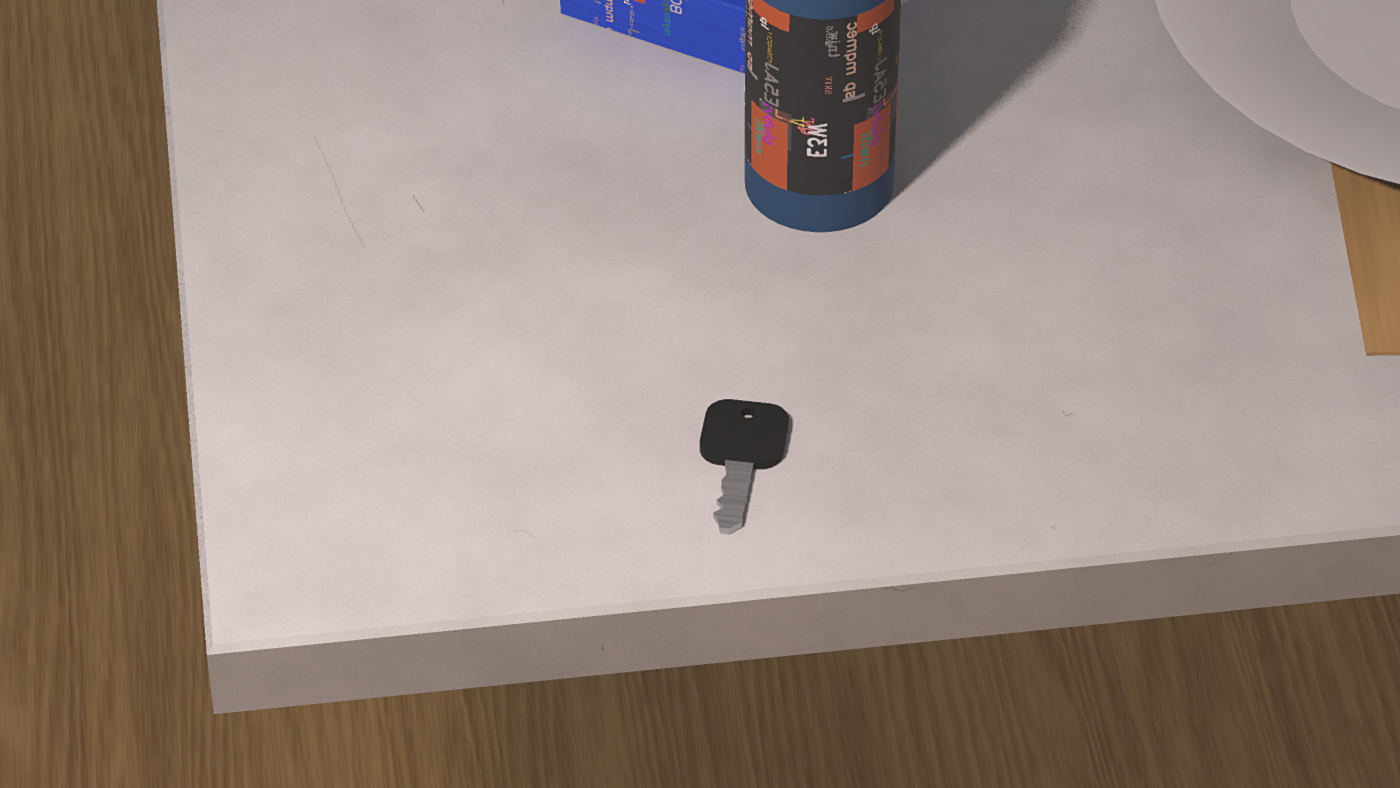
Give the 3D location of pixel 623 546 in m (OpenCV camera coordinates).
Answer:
(-0.022, 0.043, 1.280)

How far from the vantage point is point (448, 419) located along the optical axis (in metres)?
1.32

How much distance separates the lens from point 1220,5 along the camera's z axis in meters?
1.43

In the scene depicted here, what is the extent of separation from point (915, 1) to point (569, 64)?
4.49 inches

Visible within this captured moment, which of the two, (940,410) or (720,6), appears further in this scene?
(720,6)

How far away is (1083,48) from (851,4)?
0.14 metres

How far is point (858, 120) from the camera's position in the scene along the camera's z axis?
4.411 ft

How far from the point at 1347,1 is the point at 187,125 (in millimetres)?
368

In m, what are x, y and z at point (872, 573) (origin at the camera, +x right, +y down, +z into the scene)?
(0.048, 0.050, 1.272)

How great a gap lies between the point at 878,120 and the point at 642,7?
0.11 metres

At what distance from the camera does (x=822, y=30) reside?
1.32 meters

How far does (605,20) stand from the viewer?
56.61 inches

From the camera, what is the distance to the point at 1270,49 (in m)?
1.42

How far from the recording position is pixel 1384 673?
2.37 m

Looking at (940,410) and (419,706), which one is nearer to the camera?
(940,410)

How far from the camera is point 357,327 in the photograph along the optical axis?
4.408 feet

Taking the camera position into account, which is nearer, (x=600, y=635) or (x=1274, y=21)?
(x=600, y=635)
